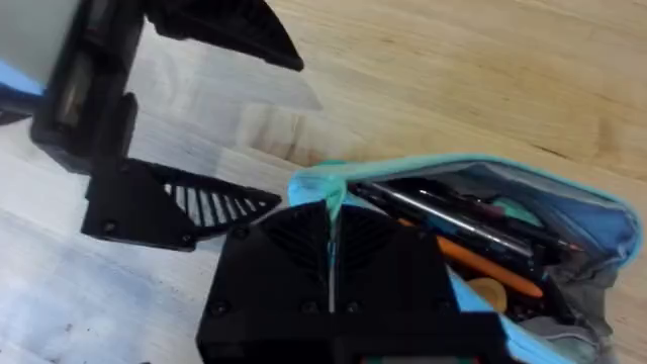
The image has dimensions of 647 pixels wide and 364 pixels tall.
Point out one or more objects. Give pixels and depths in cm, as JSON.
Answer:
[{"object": "orange pen", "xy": [487, 266], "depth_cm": 26.0}, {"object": "black pen", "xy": [455, 220], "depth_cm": 26.3}]

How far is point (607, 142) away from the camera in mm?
315

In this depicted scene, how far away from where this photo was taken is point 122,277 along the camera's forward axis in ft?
1.03

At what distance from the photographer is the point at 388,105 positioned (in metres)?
0.34

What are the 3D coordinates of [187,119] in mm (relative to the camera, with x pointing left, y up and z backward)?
(132, 54, -349)

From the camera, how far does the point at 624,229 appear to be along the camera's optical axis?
0.768 feet

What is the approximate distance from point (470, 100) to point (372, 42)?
107 mm

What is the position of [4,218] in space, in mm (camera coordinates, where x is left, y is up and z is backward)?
(295, -38, -337)

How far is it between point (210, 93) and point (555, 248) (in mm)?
317

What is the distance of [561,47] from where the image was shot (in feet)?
1.12

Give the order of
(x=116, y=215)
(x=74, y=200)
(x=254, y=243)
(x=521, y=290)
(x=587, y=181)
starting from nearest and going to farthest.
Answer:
(x=254, y=243) → (x=116, y=215) → (x=521, y=290) → (x=587, y=181) → (x=74, y=200)

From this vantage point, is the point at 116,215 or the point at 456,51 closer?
the point at 116,215

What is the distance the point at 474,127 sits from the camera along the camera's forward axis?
0.33m

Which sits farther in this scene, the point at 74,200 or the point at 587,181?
the point at 74,200

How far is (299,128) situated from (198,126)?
0.313ft

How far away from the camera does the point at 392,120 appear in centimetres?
33.3

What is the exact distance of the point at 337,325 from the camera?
3.94 inches

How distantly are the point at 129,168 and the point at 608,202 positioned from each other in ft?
0.92
